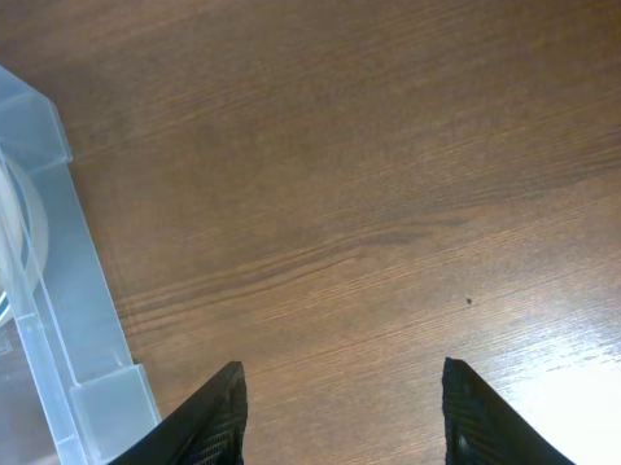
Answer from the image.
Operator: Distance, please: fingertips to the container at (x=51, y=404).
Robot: about 9.8 inches
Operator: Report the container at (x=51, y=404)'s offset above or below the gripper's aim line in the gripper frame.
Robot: down 5.3 inches
